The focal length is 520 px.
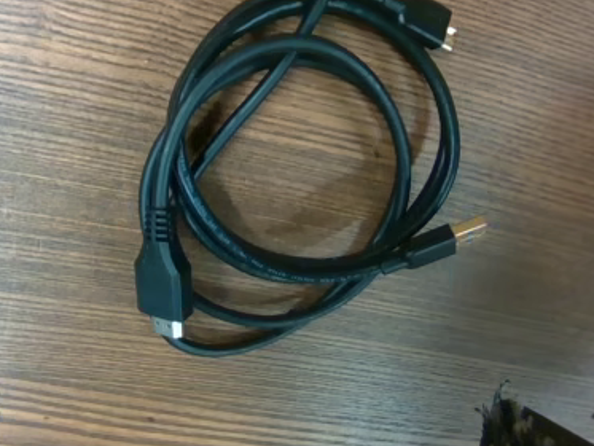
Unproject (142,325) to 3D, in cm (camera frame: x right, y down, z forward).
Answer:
(-6.6, 4.4, 21.4)

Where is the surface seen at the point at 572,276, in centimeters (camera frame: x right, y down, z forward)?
(13.3, 2.6, 26.4)

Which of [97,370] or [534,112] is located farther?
[534,112]

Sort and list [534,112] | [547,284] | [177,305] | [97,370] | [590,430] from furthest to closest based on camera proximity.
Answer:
[590,430], [547,284], [534,112], [97,370], [177,305]

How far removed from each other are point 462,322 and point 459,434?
64mm

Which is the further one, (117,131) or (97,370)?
(97,370)

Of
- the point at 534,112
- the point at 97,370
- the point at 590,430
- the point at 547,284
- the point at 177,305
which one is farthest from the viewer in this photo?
the point at 590,430

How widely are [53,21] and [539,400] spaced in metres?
0.288

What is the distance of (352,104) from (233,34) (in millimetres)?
58

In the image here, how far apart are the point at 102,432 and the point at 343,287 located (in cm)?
12.6

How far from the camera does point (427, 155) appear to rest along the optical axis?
227mm

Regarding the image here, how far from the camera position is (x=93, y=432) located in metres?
0.220

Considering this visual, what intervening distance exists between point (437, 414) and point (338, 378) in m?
0.060

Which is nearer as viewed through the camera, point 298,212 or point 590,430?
point 298,212

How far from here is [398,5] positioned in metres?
0.195

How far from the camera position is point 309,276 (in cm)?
19.6

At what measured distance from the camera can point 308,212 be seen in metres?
0.220

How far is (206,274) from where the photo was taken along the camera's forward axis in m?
0.215

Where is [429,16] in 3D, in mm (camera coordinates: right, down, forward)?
(48, -76, 199)

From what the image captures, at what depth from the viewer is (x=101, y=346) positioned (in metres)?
0.211

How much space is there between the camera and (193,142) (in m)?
0.200

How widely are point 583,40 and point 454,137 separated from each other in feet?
0.253

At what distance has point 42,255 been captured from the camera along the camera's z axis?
0.643ft
